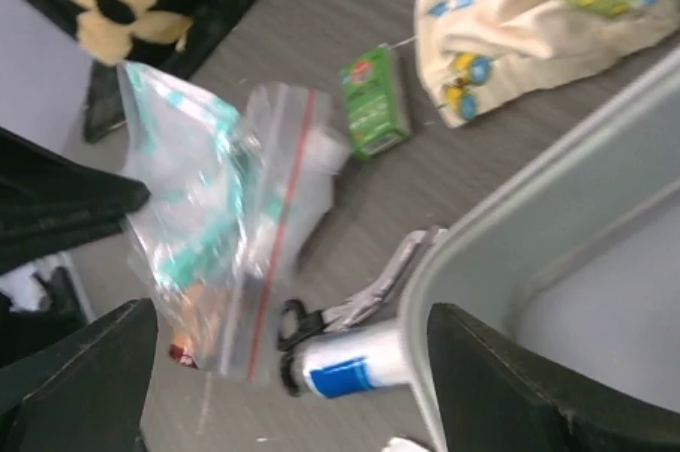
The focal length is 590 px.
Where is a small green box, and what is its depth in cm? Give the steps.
Location: (378, 120)
Edges: (364, 55), (384, 150)
Apparent span = sqrt((384 - 364)**2 + (150 - 55)**2) = 97 px
Actual span ~ 6.1 cm
Distance from the camera = focal length * actual span / apparent span = 590 * 6.1 / 97 = 37.1 cm
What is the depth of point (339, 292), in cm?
36.5
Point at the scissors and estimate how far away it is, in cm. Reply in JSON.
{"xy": [358, 307], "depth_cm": 34.8}
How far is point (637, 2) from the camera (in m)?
0.23
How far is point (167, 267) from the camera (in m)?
0.19
